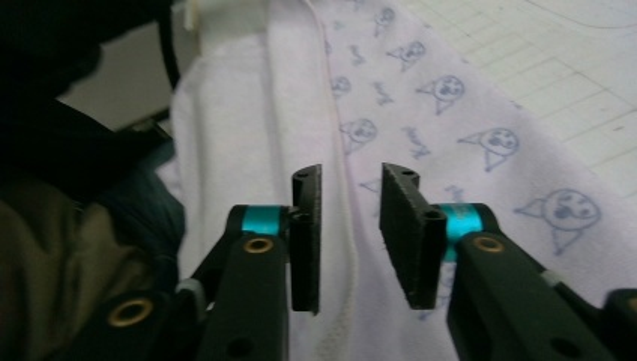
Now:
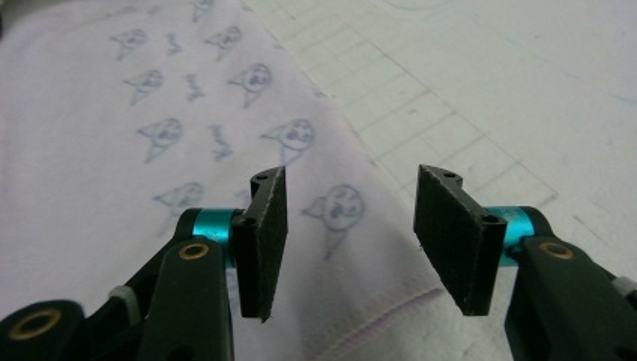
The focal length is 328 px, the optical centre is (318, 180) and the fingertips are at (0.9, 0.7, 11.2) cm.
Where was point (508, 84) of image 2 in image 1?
out of view
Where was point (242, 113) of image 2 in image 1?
[435, 119]
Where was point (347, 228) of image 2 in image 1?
[581, 228]
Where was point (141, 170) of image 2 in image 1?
[344, 160]
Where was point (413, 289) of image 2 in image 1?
out of view
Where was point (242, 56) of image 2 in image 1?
[429, 68]
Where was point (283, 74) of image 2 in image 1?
[477, 86]
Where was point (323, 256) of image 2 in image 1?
[553, 252]
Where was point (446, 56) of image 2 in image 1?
out of view
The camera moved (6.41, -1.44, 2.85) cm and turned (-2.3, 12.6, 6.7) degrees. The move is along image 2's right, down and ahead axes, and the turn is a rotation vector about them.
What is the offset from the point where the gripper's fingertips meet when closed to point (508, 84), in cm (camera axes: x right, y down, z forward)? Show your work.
Same point in image 1: out of view, so can't triangulate
Estimated depth: about 16.3 cm
Right of the camera: about 9.6 cm
Down from the camera: about -4.8 cm
Offset = (right, down, depth) - fingertips = (9.6, -4.8, 16.3) - (0.9, 0.7, 11.2) = (8.7, -5.5, 5.1) cm
If I closed now, would that point be between the fingertips? no
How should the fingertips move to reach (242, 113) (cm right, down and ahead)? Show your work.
Same point in image 1: (435, 119)
Lens distortion: small
With the camera's turn undone = (435, 119) rotated by (2.3, -12.6, -6.7) degrees = (351, 100)
Disparity in x = 351 - 242 = 109 px
Pixels from centre = 351 - 318 = 33 px
Depth = (focal length * move right - pixels from centre * move ahead) / disparity = (328 * 6.41 - 33 * 2.85) / 109 = (2102.48 - 94.05) / 109 = 2008.43 / 109 = 18.4 cm
Right of the camera = (x - centre x) * depth / focal length = (242 - 318) * 18.4 / 328 = -4.3 cm
Down from the camera = (y - centre y) * depth / focal length = (113 - 180) * 18.4 / 328 = -3.8 cm
Offset = (right, down, depth) - fingertips = (-4.3, -3.8, 18.4) - (0.9, 0.7, 11.2) = (-5.2, -4.5, 7.2) cm
If I closed now, would that point be between the fingertips? no
